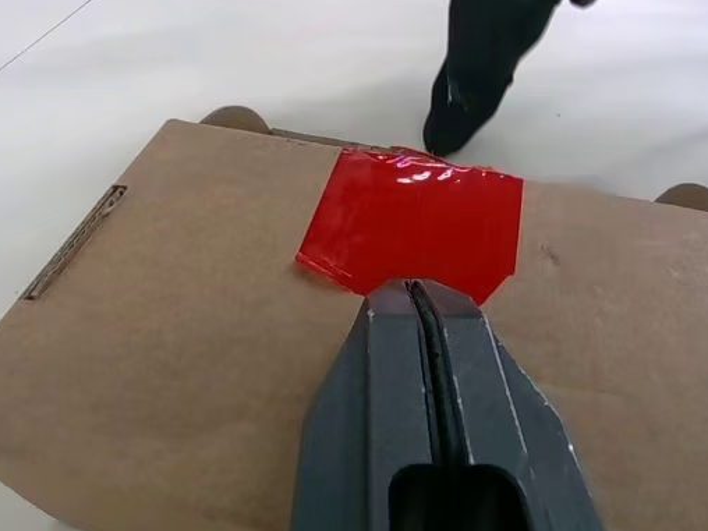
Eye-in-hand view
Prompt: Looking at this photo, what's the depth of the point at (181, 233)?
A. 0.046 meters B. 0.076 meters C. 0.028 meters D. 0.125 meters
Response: D

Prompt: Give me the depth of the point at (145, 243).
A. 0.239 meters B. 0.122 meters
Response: B

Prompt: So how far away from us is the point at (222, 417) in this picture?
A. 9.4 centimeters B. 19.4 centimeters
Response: A

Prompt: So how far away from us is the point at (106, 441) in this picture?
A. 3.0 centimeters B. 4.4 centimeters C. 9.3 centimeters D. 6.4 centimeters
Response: C

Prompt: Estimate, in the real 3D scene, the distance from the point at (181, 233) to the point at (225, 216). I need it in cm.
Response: 1.0 centimeters

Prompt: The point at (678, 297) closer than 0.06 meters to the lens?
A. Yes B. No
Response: B

